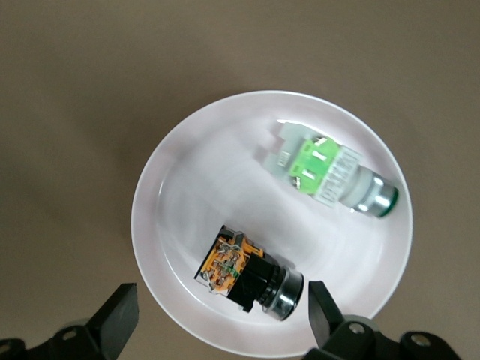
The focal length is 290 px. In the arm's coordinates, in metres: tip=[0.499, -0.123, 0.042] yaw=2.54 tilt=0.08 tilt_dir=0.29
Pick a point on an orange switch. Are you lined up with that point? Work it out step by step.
Orange switch: at (247, 273)
Spot straight below the gripper: (226, 268)
Error right in the picture ≈ 0.014 m
Error up in the picture ≈ -0.003 m
Picture right, in the arm's axes = (cos(yaw), sin(yaw)) = (cos(2.54), sin(2.54)) = (-0.824, 0.566)
Picture up, in the arm's axes = (-sin(yaw), cos(yaw)) = (-0.566, -0.824)
Move = error right * picture right + error up * picture up = 0.014 * (-0.824, 0.566) + (-0.003) * (-0.566, -0.824) = (-0.010, 0.010) m
New position = tip + move = (0.499, -0.123) + (-0.010, 0.010) = (0.489, -0.113) m
Length of the move = sqrt((-0.010)^2 + 0.010^2) = 0.014 m
Lined up (within 0.02 m)? 0.014 < 0.02, so yes
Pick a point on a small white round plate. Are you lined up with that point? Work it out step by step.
Small white round plate: at (160, 226)
Spot straight below the gripper: (226, 268)
Error right in the picture ≈ -0.049 m
Error up in the picture ≈ 0.020 m
Picture right, in the arm's axes = (cos(yaw), sin(yaw)) = (cos(2.54), sin(2.54)) = (-0.824, 0.566)
Picture up, in the arm's axes = (-sin(yaw), cos(yaw)) = (-0.566, -0.824)
Move = error right * picture right + error up * picture up = -0.049 * (-0.824, 0.566) + 0.020 * (-0.566, -0.824) = (0.029, -0.044) m
New position = tip + move = (0.499, -0.123) + (0.029, -0.044) = (0.528, -0.167) m
Length of the move = sqrt(0.029^2 + (-0.044)^2) = 0.053 m
Lined up (within 0.02 m)? 0.053 >= 0.02, so no
